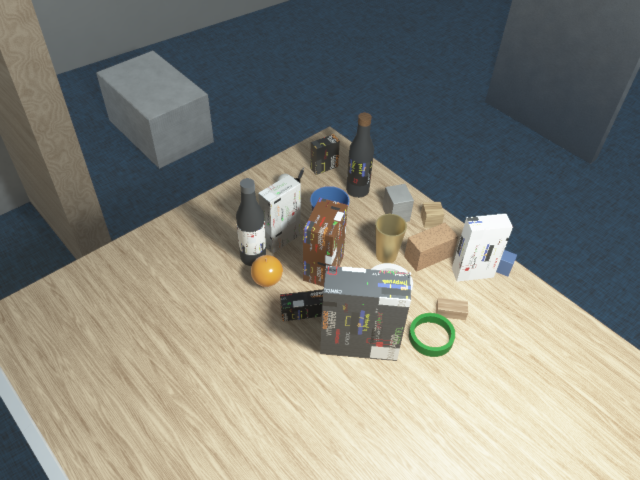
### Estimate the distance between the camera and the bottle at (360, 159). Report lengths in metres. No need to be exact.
about 1.5 m

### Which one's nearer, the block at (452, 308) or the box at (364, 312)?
the box

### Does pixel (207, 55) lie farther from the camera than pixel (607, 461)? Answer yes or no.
yes

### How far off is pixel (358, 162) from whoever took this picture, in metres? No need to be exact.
about 1.5 m

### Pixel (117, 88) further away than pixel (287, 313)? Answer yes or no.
yes

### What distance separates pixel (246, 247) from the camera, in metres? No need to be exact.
about 1.4 m

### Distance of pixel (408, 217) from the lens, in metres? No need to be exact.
about 1.5 m

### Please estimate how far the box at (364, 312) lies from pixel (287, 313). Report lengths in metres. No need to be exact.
about 0.2 m

